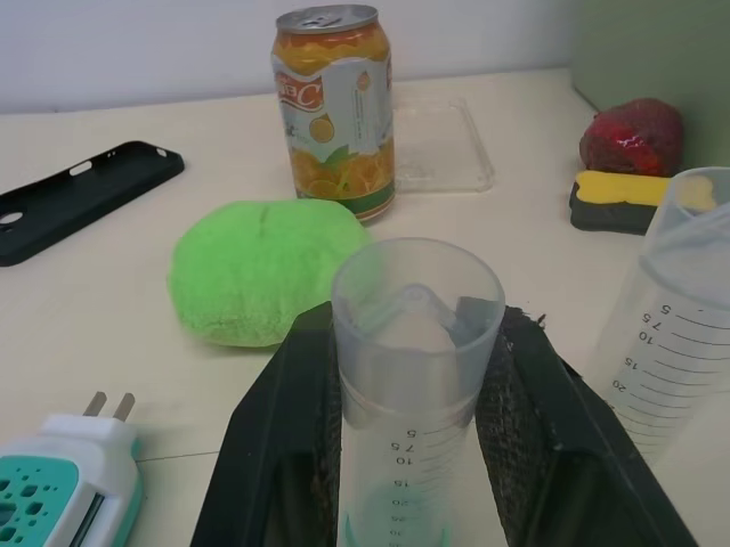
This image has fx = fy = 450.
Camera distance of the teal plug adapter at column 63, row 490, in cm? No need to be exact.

14

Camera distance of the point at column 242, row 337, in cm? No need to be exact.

21

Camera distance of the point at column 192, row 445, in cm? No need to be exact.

18

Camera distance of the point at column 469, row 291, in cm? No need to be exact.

9

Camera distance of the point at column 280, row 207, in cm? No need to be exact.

22

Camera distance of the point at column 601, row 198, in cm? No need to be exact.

27

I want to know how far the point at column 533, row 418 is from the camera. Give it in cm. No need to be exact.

6

